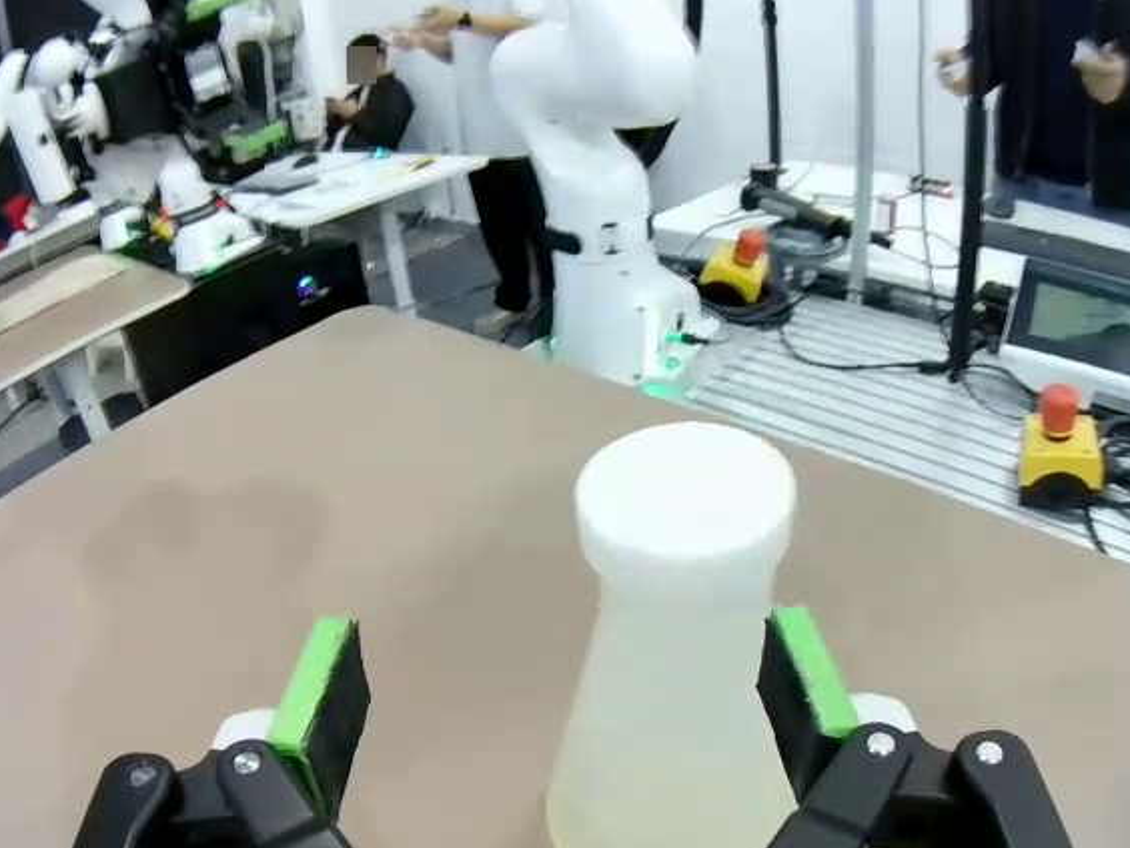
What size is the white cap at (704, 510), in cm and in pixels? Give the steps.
Real span: about 5.0 cm
Endpoints: (575, 500), (792, 517)
Apparent span = sqrt((792 - 575)^2 + (517 - 500)^2) = 218 px
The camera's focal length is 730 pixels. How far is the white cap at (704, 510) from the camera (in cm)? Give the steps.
Distance from the camera = focal length * real span / apparent span = 730 * 5.0 / 218 = 16.7 cm
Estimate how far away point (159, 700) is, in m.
0.329
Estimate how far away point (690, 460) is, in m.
0.174
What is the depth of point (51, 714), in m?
0.317
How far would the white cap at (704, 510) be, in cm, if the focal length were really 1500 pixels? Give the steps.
Distance from the camera = focal length * real span / apparent span = 1500 * 5.0 / 218 = 34.4 cm
